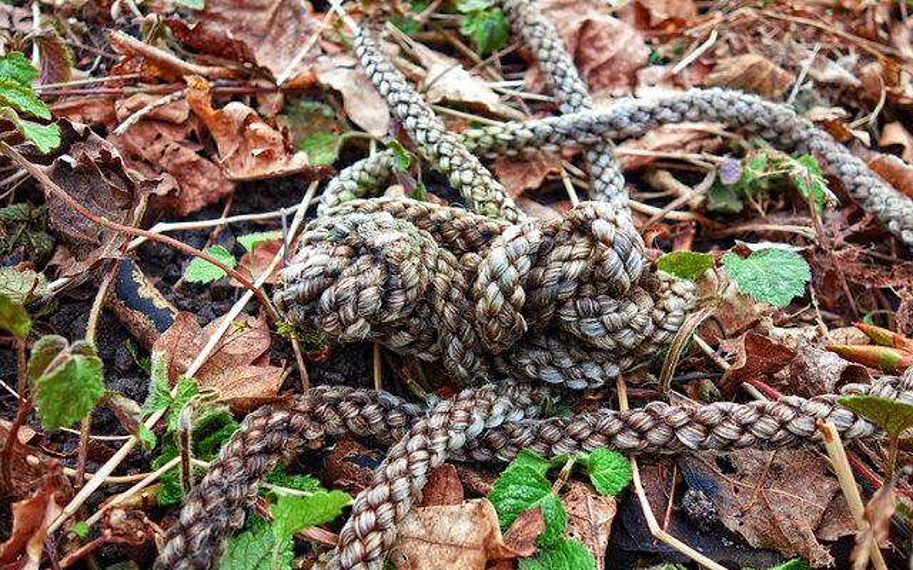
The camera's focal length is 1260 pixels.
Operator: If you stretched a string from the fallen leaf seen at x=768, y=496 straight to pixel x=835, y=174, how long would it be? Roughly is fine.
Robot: Just about 15 cm.
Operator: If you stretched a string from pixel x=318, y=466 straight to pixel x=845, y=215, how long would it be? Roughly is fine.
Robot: Just about 22 cm.
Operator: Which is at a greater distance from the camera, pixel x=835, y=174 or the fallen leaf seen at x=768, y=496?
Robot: I'd go with pixel x=835, y=174.
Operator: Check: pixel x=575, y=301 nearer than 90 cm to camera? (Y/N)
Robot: Y
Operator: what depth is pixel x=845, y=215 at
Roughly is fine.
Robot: The camera is 47 cm from pixel x=845, y=215.
